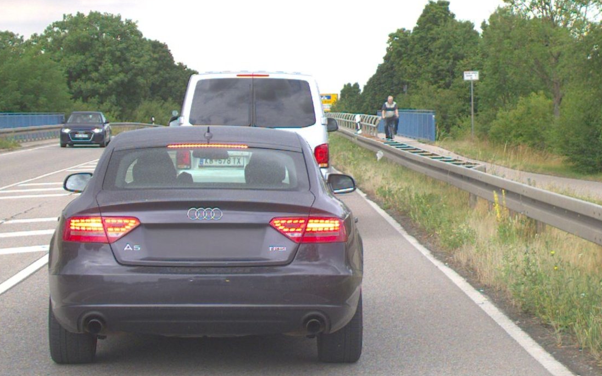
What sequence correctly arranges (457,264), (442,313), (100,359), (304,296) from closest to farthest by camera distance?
(304,296)
(100,359)
(442,313)
(457,264)

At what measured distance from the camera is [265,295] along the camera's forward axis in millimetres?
10052

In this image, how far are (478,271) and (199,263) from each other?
755cm

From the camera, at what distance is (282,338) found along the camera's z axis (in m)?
10.2

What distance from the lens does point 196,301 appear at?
33.1ft

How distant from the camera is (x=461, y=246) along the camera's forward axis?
19778 millimetres

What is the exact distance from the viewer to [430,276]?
1720 cm

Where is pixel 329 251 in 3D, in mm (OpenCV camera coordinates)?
(159, 344, 10345)

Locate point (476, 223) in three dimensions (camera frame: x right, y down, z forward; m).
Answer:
(1.98, 0.39, 21.25)

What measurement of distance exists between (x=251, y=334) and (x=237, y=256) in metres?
0.44

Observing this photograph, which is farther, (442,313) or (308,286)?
(442,313)

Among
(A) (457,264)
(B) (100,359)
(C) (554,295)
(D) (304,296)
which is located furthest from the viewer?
(A) (457,264)

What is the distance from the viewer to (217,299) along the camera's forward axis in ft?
33.1

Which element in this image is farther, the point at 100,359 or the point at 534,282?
the point at 534,282

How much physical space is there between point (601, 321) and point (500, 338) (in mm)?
1005

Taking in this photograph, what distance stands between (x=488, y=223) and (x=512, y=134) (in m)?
40.3

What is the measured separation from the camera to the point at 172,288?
1006cm

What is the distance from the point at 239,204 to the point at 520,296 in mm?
5366

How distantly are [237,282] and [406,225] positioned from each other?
1472 cm

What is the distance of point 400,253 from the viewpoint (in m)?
19.8

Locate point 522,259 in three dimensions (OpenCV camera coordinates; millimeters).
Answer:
(1807, 579, 15386)

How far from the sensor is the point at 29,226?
952 inches

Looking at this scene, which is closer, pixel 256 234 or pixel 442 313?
pixel 256 234
